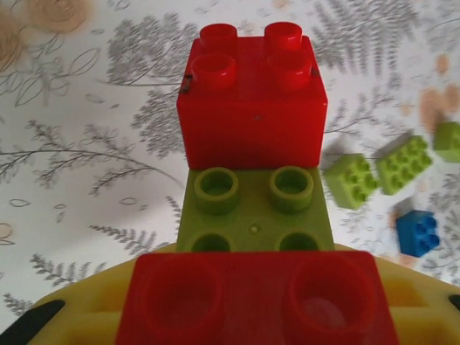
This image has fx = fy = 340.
How wide should I open the fingers to get around the blue brick seen at (418, 231)? 3.4 centimetres
From this vantage point, how far off is the red brick seen at (255, 297)? 5.3 centimetres
depth of the blue brick seen at (418, 231) 28.9 centimetres
Along the viewing direction, how far away is the green brick seen at (255, 210)? 7.8 centimetres
Not the pixel distance, the real one: how far is the green brick seen at (255, 210) from the red brick seen at (255, 297)? 2.7 centimetres
